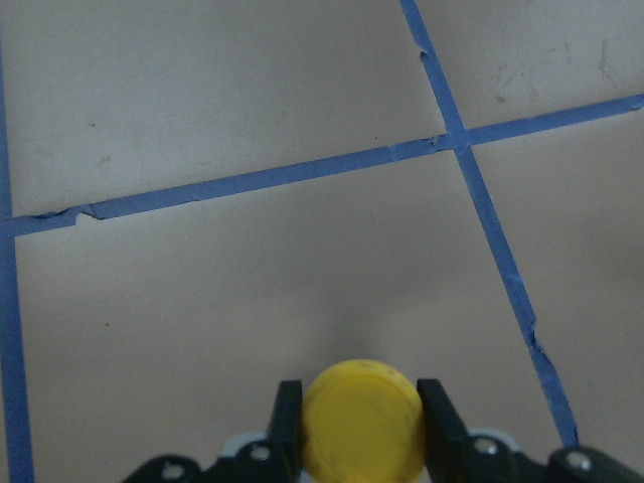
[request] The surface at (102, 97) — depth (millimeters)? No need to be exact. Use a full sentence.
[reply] The surface at (102, 97) has a depth from the camera of 255 mm.
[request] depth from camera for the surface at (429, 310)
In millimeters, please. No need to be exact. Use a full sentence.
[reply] From the viewpoint of this photo, the surface at (429, 310) is 232 mm away.
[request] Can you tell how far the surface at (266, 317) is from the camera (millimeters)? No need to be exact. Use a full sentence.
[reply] From the viewpoint of this photo, the surface at (266, 317) is 226 mm away.
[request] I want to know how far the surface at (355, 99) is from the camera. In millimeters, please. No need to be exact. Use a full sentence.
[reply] The estimated depth of the surface at (355, 99) from the camera is 265 mm.
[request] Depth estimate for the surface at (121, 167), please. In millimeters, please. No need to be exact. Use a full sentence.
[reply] Measured from the camera, the surface at (121, 167) is 244 mm away.
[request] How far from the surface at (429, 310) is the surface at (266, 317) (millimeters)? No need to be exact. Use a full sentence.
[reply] In the real scene, the surface at (266, 317) and the surface at (429, 310) are separated by 80 mm, point to point.
